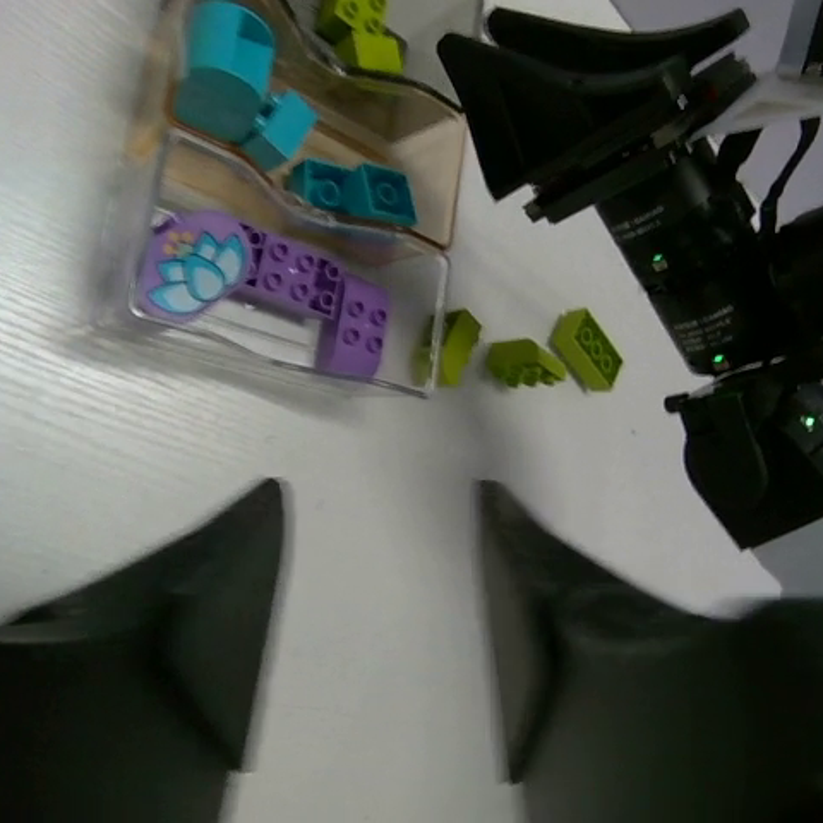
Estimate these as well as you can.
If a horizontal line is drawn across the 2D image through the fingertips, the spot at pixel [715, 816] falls below it.
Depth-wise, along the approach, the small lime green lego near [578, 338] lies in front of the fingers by 29.0cm.
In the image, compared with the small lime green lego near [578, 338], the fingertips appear lower.
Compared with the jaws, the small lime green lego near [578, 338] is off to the right.
